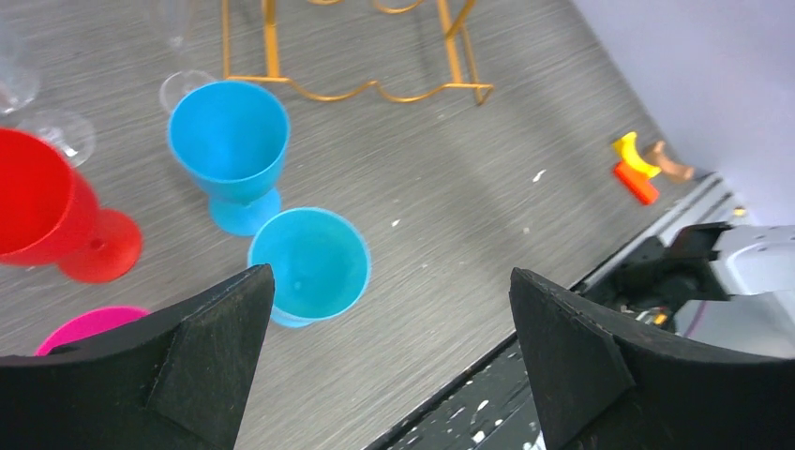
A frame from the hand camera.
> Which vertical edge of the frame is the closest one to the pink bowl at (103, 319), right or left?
left
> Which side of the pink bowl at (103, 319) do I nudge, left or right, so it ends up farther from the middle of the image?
right
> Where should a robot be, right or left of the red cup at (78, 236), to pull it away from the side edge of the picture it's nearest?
right
